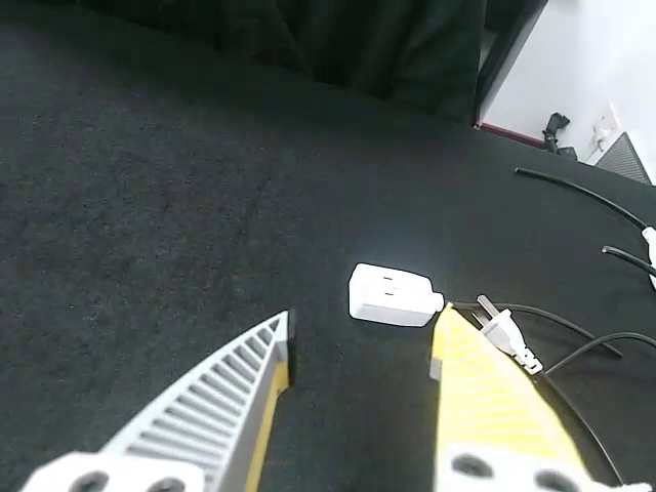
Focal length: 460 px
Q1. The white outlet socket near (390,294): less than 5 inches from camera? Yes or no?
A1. no

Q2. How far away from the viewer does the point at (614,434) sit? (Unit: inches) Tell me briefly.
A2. Somewhere near 10.5 inches.

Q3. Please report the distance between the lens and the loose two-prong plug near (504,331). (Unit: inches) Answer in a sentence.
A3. It's 10.9 inches away.

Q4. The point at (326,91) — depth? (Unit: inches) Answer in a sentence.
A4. The depth is 16.9 inches.

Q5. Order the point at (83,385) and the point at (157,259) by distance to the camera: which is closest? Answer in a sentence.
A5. The nearer one is the point at (83,385).

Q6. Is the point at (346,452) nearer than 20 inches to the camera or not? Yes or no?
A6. yes

